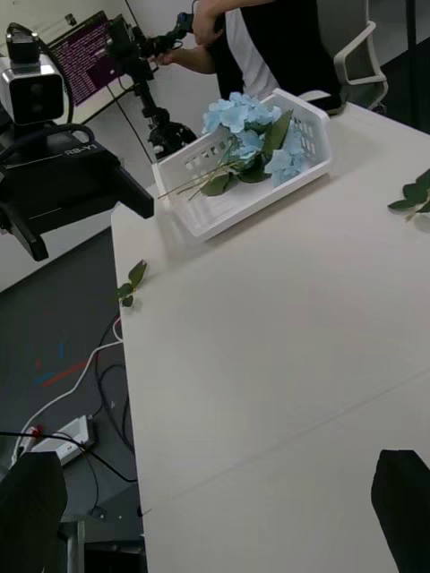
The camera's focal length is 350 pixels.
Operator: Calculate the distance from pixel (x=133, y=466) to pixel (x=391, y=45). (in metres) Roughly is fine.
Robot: 3.1 meters
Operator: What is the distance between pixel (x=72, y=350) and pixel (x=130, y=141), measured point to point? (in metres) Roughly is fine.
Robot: 1.4 meters
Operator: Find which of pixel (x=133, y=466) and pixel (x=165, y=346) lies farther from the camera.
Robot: pixel (x=133, y=466)
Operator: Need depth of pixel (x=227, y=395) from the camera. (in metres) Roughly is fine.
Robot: 0.5 meters
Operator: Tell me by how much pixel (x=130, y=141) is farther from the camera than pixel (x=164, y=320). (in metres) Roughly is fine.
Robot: 1.6 meters
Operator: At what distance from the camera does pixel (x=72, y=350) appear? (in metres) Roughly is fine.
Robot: 2.0 meters
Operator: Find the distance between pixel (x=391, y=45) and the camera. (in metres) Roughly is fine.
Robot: 2.5 meters
